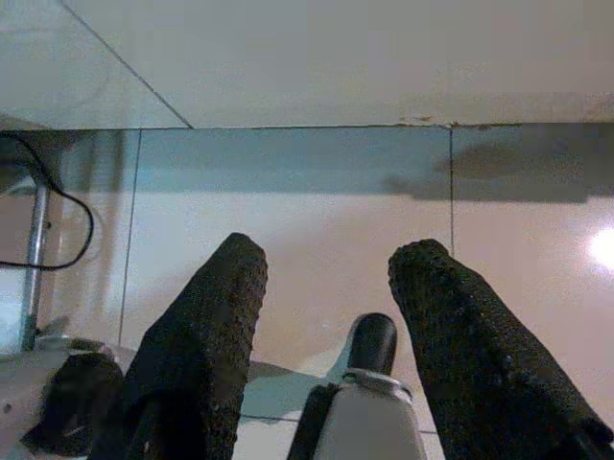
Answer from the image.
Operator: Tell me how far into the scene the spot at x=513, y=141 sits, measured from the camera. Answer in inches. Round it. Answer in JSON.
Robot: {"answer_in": 24}
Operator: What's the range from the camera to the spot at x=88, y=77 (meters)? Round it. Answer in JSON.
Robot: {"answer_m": 0.48}
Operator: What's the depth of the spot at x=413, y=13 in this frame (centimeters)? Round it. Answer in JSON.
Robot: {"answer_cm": 33}
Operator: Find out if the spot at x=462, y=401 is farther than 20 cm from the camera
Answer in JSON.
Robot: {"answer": false}
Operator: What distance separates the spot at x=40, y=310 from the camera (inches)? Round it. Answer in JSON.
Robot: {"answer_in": 28}
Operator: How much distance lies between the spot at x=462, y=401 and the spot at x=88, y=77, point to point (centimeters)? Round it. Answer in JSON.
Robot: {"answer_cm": 56}
